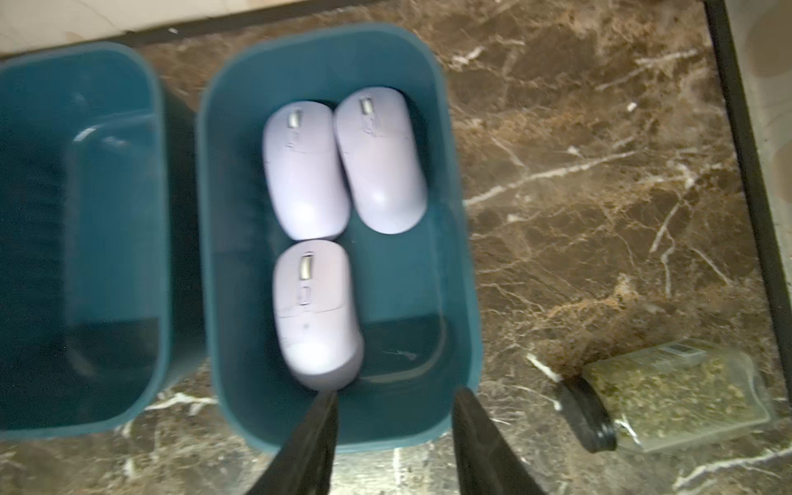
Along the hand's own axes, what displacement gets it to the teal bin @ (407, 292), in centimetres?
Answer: Right by 0.9 centimetres, down by 4.5 centimetres and forward by 12.4 centimetres.
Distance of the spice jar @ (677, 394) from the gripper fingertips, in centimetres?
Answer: ~19.8 centimetres.
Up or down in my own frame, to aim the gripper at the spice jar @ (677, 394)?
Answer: Down.
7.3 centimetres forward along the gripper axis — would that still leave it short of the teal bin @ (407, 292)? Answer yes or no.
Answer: Yes.
